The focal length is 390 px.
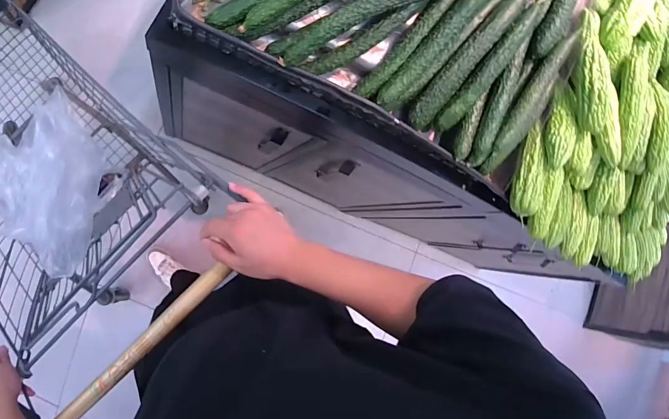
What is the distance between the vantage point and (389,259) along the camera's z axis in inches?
77.74

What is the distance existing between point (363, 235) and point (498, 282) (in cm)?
94.2

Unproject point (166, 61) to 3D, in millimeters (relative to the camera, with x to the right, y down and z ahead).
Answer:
(-313, -278, 645)

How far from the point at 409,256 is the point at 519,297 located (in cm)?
97.6

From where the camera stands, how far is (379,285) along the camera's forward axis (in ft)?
1.390

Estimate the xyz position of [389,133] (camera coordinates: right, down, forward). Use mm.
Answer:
(103, -139, 708)

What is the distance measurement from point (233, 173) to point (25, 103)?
782 mm

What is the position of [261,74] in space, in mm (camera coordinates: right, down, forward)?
(-122, -229, 624)

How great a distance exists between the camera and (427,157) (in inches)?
29.53

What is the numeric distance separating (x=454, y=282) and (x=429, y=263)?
156.9 cm

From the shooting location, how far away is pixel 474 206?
0.879 meters

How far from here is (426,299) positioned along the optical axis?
0.405m

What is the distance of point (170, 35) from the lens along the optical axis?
57.2 cm

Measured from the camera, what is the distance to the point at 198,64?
2.120 ft

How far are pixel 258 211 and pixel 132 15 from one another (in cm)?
152.9

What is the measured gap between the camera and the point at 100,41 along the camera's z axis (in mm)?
1360

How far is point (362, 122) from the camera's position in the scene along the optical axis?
700 millimetres
